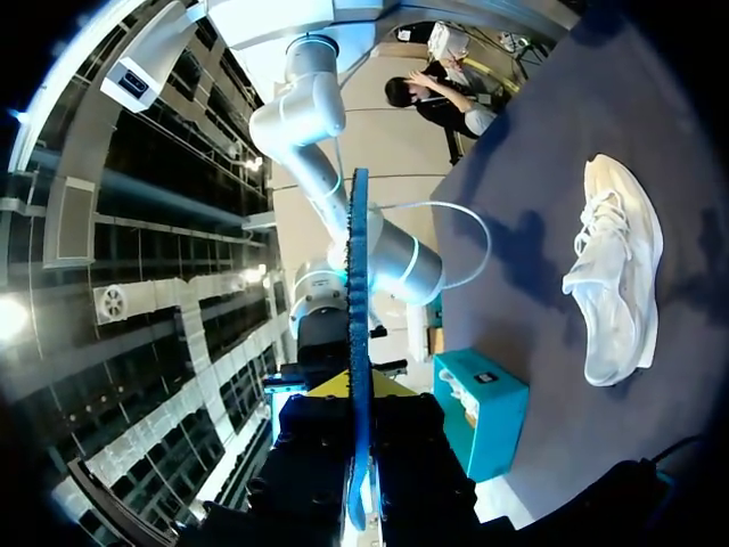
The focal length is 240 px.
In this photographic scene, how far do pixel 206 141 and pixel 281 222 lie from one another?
15.559 feet

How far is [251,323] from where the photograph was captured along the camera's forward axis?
6.48 m

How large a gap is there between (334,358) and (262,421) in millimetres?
7739

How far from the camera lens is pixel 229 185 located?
18.207 ft

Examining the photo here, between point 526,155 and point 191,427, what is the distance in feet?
19.41

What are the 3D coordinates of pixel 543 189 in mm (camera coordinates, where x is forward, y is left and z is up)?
(342, -349, 172)

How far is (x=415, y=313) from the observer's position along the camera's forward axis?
2046 mm

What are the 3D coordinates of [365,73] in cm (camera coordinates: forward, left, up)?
(193.4, -3.1, 226.0)

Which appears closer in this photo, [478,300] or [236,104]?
[478,300]

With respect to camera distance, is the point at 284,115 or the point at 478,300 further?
the point at 478,300

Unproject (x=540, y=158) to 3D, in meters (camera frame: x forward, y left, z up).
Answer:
(0.326, -0.343, 0.231)

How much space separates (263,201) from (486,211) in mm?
7743

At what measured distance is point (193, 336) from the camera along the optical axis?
13.259 feet

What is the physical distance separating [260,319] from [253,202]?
3.66 metres

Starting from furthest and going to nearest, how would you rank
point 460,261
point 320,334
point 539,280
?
1. point 460,261
2. point 539,280
3. point 320,334

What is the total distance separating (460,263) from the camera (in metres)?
0.83

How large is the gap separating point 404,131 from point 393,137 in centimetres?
14.3

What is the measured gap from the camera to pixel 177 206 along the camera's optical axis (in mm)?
3736

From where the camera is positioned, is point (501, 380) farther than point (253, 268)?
No

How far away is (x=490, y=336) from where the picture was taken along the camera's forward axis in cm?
62.7

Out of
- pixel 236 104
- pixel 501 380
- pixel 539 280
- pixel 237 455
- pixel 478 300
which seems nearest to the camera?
pixel 539 280

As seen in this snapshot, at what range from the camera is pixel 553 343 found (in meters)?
0.35

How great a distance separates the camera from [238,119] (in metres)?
5.23
